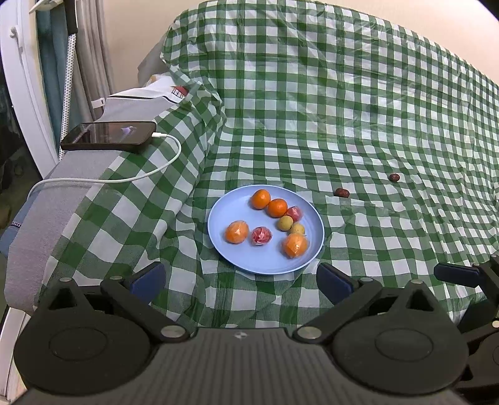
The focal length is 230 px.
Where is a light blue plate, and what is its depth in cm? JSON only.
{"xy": [267, 259], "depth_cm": 36.1}
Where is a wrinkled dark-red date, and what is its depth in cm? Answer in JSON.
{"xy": [343, 193], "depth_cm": 47.5}
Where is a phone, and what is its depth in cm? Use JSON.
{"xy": [120, 135], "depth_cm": 31.0}
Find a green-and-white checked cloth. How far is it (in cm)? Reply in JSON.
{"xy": [312, 99], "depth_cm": 60.5}
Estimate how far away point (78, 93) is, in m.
0.60
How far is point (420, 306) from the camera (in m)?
0.07
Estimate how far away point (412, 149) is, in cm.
59.4
